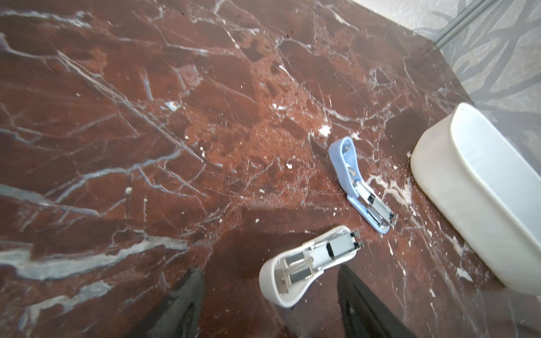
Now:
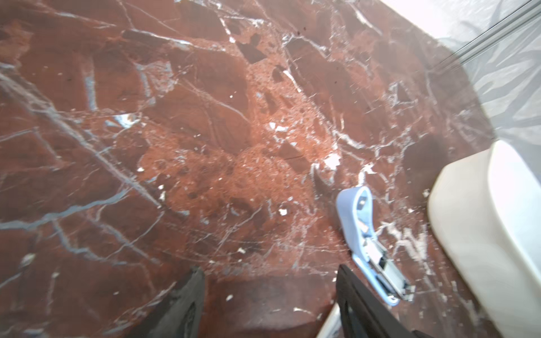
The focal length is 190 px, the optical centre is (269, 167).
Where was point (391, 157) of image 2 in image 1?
[375, 127]
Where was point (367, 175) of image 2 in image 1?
[354, 140]
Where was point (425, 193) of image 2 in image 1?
[408, 155]
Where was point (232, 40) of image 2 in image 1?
[237, 46]
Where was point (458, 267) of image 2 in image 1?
[440, 210]
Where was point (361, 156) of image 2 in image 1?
[349, 126]
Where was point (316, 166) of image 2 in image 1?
[312, 134]
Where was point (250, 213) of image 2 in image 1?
[265, 166]
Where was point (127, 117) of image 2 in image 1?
[173, 103]
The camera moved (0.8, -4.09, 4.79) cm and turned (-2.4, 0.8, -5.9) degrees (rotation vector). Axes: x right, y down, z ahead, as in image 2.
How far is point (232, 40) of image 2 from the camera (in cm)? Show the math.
Same point in image 1: (237, 46)
Lens distortion: small, but non-square pixels can throw off triangulation
Depth ≈ 18.5 cm
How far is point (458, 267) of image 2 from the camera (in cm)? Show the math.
Same point in image 1: (440, 210)
Lens distortion: small, but non-square pixels can throw off triangulation
Depth ≈ 21.9 cm
